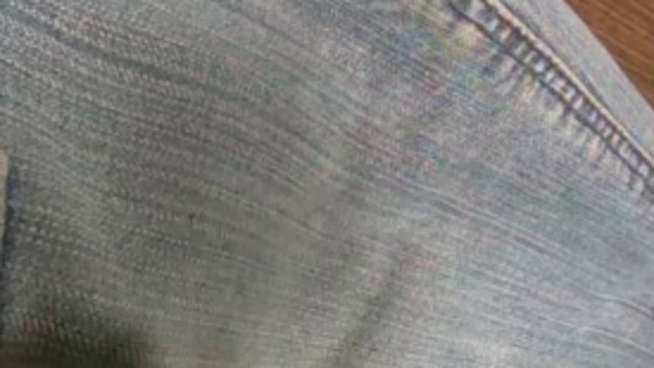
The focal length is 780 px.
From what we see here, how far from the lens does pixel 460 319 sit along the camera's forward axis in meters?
0.185

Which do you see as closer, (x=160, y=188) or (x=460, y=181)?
(x=160, y=188)

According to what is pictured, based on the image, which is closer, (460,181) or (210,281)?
(210,281)

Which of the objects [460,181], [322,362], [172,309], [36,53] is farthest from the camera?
[460,181]

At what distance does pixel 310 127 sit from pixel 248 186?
1.7 cm

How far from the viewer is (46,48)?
0.109 m

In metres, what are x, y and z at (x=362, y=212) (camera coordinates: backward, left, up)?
(-0.159, -0.007, -0.006)

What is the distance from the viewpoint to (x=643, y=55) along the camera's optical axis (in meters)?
0.219

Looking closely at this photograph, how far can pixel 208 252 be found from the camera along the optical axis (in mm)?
134

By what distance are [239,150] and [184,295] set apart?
27 mm

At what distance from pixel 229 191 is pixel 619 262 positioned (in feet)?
0.451

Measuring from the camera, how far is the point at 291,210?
0.146m

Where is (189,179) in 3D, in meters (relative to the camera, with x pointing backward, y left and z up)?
(-0.130, 0.023, 0.001)

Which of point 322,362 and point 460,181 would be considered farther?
point 460,181

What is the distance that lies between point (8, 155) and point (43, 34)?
0.018 meters

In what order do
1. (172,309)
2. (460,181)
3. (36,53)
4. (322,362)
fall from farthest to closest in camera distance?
(460,181)
(322,362)
(172,309)
(36,53)

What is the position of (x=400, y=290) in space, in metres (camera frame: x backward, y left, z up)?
(-0.169, -0.016, -0.023)

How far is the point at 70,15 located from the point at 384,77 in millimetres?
66

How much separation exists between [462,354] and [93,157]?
0.107 meters

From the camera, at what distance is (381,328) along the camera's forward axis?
166 millimetres

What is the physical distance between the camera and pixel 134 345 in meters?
0.126

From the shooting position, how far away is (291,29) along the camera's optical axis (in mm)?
137

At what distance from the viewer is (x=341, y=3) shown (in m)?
0.142
